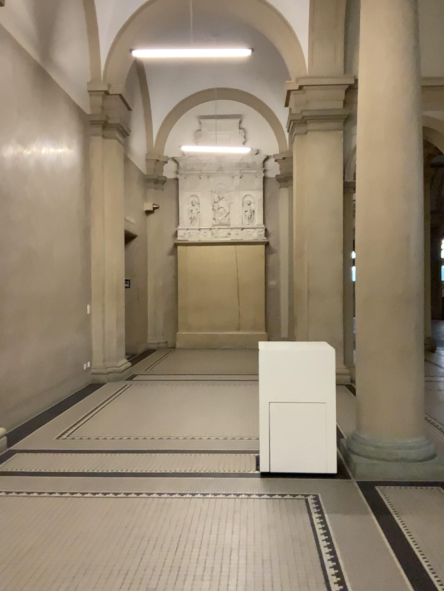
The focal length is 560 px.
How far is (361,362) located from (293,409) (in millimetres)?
694

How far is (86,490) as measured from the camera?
4.05 meters

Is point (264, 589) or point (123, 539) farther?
point (123, 539)

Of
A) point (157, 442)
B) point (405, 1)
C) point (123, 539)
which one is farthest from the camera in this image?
point (157, 442)

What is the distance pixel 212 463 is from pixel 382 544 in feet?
5.52

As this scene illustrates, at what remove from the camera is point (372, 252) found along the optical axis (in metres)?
4.44

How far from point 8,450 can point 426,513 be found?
3414 millimetres

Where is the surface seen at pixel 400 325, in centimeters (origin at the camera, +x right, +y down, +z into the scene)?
(142, 24, 443)

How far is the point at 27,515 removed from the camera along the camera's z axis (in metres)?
3.64

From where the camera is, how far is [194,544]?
126 inches

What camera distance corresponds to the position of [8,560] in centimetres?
306

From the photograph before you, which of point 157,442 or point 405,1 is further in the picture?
point 157,442

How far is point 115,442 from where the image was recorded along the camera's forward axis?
5.00 metres

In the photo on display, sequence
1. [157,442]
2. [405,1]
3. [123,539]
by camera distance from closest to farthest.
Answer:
[123,539] < [405,1] < [157,442]

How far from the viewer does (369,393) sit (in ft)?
14.7

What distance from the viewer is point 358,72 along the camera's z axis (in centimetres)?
461

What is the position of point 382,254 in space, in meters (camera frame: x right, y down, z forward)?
(1.27, -0.32, 4.40)

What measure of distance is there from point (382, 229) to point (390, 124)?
83 centimetres

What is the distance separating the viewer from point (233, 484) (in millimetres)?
4167

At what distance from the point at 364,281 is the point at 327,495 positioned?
1663 mm

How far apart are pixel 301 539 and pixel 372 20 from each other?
13.0 feet

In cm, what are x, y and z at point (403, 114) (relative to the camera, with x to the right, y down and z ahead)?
(143, -143, 435)
